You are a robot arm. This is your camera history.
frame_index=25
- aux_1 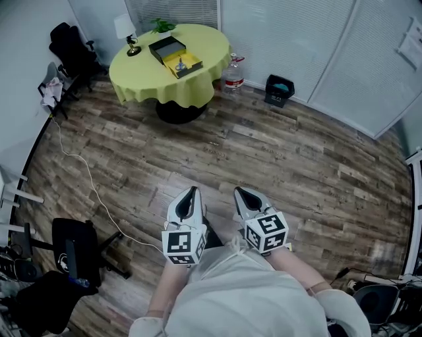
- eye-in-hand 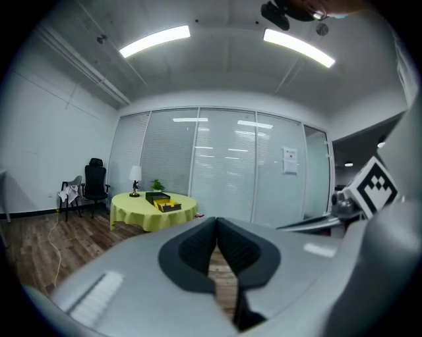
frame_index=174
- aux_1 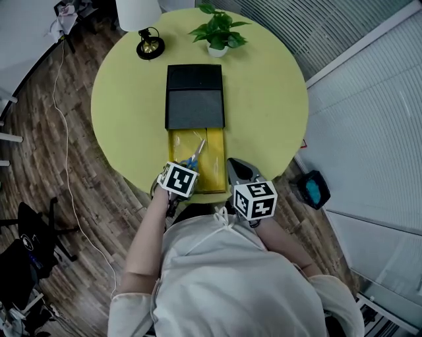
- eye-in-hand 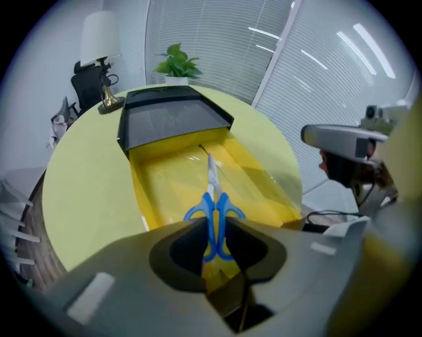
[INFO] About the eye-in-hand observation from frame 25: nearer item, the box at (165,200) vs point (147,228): point (147,228)
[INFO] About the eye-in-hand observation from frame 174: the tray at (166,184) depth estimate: 0.16 m
